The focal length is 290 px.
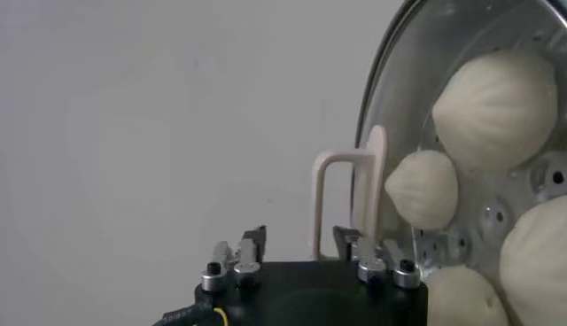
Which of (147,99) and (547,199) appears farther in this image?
(147,99)

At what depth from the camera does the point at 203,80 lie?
49.3 centimetres

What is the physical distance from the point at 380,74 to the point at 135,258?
50.6 centimetres

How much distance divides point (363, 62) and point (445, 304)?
40.0 centimetres

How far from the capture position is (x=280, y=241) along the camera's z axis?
0.53 meters

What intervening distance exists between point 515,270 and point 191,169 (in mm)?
463

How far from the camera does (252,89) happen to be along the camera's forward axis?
49.5 centimetres

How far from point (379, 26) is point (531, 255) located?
0.46 meters

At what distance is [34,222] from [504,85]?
68.6cm

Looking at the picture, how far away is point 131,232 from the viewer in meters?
0.52

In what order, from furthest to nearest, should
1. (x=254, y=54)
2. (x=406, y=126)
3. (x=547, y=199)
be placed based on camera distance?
(x=254, y=54) > (x=406, y=126) > (x=547, y=199)

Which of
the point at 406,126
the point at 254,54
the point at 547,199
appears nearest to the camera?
the point at 547,199

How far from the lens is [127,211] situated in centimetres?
51.1

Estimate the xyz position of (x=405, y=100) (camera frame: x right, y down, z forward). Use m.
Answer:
(0.124, -0.068, 0.302)

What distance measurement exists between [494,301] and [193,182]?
0.44 meters

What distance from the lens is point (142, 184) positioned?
1.661ft

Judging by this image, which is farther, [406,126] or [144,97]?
[144,97]

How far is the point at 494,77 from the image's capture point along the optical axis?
168mm

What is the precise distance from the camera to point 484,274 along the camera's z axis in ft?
0.72

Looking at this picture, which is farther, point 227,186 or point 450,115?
point 227,186

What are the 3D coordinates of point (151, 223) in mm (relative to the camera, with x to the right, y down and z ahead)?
(-240, 102, 514)

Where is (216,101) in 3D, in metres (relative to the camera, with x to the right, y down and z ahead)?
(-0.119, -0.110, 0.496)

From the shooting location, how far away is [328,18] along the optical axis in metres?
0.49
